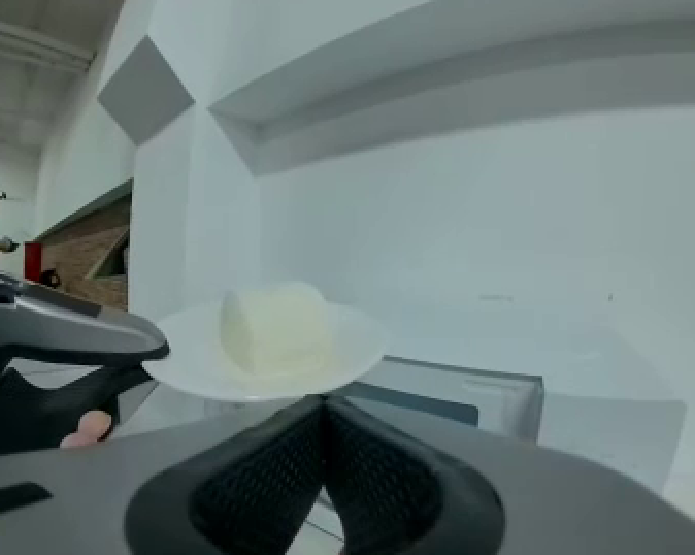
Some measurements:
Question: What depth would a depth sensor at the camera report for the surface at column 104, row 40?
Answer: ~66.0 in

Question: What depth would a depth sensor at the camera report for the surface at column 248, row 64?
Answer: ~22.2 in

Question: What depth would a depth sensor at the camera report for the surface at column 481, row 417?
Answer: ~9.0 in

